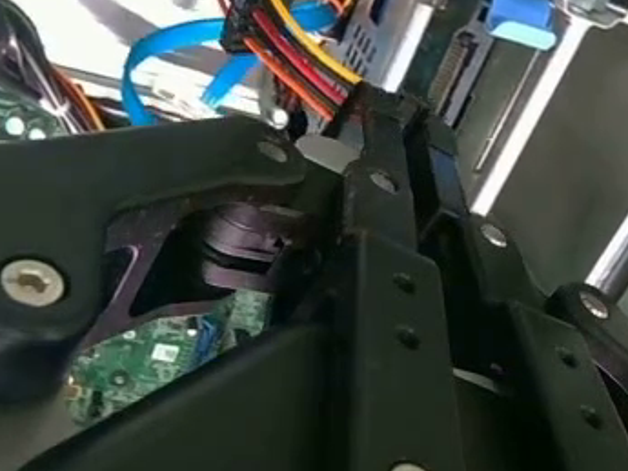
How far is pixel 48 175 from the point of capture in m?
0.08

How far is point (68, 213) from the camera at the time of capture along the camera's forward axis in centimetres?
8.0

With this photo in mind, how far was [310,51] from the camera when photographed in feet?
0.53

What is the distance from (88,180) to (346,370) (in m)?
0.04

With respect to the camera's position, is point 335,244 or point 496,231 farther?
point 496,231

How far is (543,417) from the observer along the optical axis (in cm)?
8.2

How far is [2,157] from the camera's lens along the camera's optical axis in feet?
0.27

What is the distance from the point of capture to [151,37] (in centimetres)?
19.2

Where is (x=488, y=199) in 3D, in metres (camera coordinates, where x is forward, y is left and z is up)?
(0.204, -0.050, 0.010)

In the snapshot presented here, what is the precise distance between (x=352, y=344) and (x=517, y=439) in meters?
0.02

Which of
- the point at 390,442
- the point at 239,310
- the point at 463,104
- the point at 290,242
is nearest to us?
the point at 390,442

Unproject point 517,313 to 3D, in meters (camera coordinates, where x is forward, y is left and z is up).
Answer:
(0.099, -0.028, -0.011)

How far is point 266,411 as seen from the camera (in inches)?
2.93

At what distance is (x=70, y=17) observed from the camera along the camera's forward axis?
0.31 meters

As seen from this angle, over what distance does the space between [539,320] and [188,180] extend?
2.01 inches

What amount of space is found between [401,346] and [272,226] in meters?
0.04

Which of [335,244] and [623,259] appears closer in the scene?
[335,244]

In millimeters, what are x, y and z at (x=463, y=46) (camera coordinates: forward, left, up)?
(180, -38, 48)

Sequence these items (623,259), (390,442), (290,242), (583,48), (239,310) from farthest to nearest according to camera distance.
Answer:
(239,310)
(583,48)
(623,259)
(290,242)
(390,442)

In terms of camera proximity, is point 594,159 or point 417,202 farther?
point 594,159

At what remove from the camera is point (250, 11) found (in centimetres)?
15.9

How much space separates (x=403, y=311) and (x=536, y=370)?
18mm
